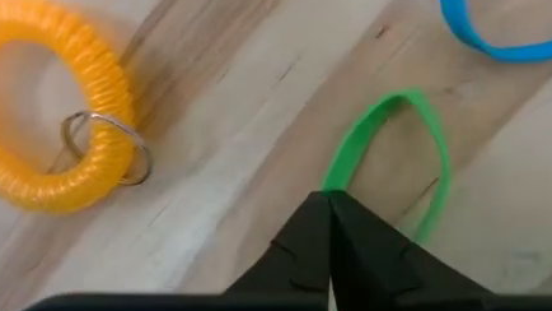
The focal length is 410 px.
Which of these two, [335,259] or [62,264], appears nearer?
[335,259]

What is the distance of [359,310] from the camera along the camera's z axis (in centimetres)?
7.6

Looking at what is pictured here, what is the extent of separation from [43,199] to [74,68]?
0.036 metres

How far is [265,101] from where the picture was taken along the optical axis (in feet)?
0.344

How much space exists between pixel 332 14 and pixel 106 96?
5.8cm

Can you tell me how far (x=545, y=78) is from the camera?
9.8 cm

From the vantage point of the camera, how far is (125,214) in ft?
0.391

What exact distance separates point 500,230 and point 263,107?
7.4 cm

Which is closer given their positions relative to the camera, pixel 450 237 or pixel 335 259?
pixel 335 259

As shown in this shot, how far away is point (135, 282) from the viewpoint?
12.8cm

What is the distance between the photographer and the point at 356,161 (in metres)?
0.109

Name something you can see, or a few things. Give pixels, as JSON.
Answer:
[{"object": "green band", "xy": [421, 157]}]

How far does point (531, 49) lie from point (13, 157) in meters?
0.132

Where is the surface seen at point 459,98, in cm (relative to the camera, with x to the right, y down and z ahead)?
(4.6, -1.4, 10.1)

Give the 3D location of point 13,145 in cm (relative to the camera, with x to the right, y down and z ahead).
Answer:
(-6.9, -0.3, 11.0)

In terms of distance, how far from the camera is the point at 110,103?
0.328 feet

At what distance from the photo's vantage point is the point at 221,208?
0.383 feet
